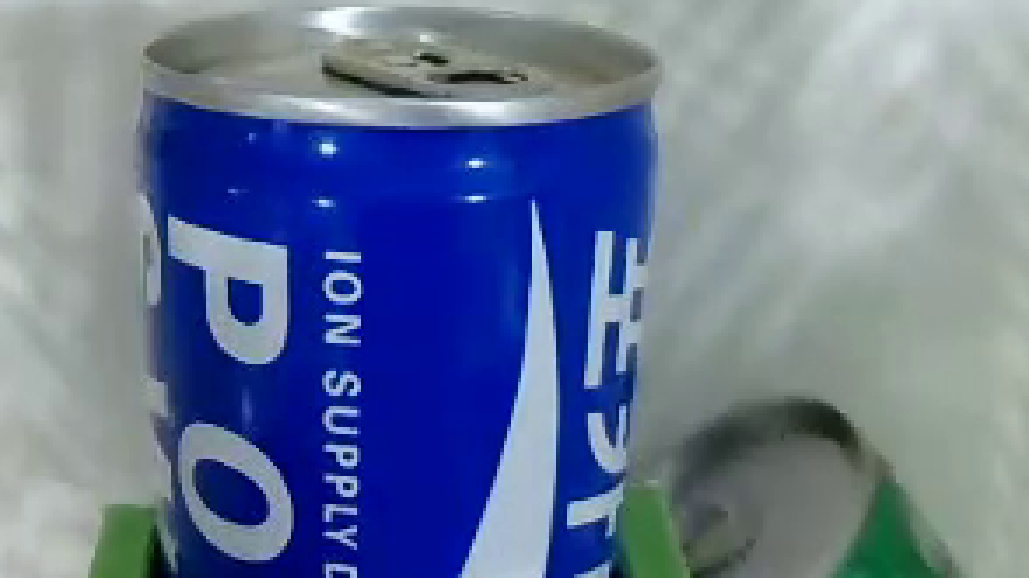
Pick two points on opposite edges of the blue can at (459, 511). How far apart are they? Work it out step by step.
True size ≈ 4.3 cm
Opposite edges: (174, 502), (615, 517)
Apparent size = √((615 − 174)² + (517 − 502)²) = 441 px
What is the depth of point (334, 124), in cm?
10.3
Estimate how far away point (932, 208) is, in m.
0.192
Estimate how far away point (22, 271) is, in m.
0.187
